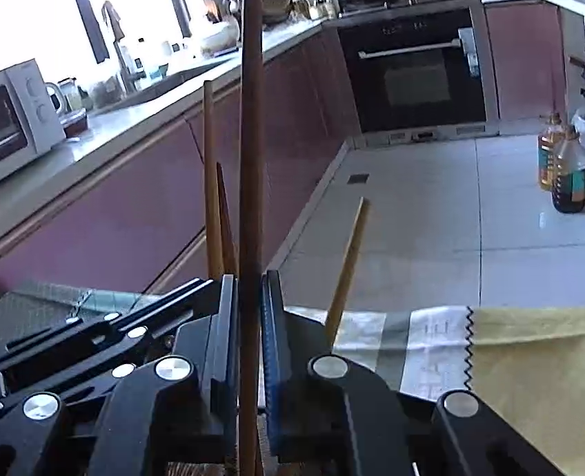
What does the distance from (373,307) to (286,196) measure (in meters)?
0.627

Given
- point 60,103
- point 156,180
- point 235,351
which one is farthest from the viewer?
point 60,103

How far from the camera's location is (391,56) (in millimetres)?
2157

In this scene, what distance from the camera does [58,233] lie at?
0.787 m

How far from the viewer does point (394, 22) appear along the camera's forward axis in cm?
203.6

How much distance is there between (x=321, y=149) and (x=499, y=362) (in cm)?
197.1

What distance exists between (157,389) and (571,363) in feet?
0.990

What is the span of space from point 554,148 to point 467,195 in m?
0.475

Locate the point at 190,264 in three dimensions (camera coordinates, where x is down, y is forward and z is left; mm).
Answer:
(80, 1182, 287)

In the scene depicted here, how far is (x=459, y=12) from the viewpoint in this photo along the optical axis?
1880 millimetres

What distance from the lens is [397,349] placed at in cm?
32.7

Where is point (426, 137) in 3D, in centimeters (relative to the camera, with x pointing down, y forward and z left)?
(-57.3, 237.3, -80.5)

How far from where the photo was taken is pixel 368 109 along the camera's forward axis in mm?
2390

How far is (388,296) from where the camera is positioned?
57.74 inches

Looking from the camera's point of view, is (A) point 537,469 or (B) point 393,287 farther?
(B) point 393,287

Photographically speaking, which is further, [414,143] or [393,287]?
[414,143]

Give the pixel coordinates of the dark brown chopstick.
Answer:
[252, 120]

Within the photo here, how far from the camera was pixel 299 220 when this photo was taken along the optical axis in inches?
75.02
